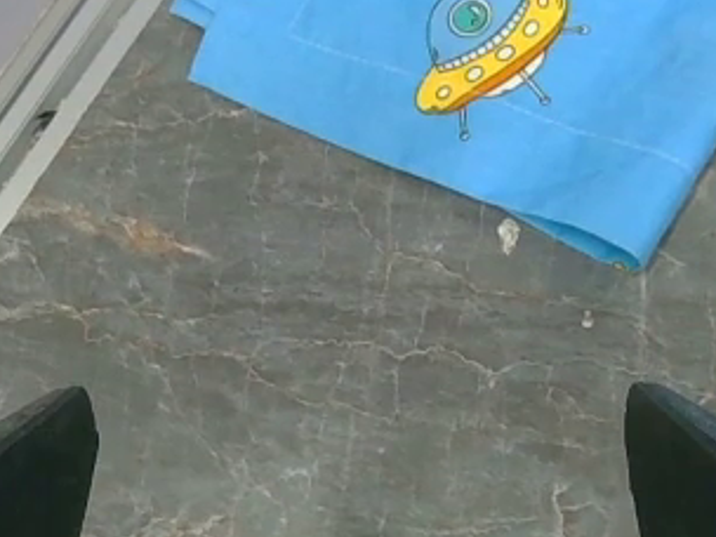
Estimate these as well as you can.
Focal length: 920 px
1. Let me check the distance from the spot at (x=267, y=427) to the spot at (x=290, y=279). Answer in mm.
Around 45 mm, point to point.
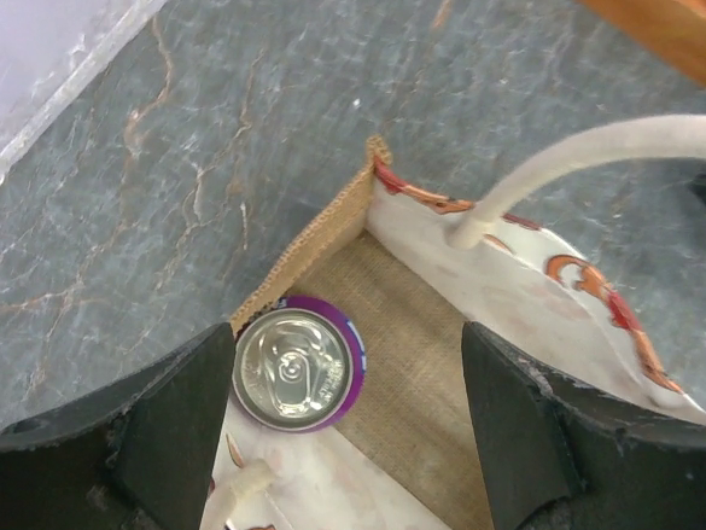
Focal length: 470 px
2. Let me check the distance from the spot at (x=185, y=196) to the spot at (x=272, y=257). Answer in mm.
Around 77 mm, point to point.
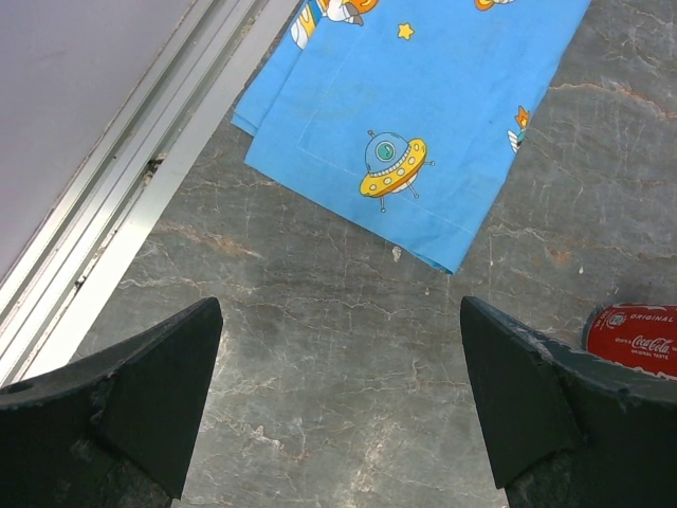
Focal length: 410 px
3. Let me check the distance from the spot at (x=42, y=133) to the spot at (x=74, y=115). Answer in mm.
Around 23 mm, point to point.
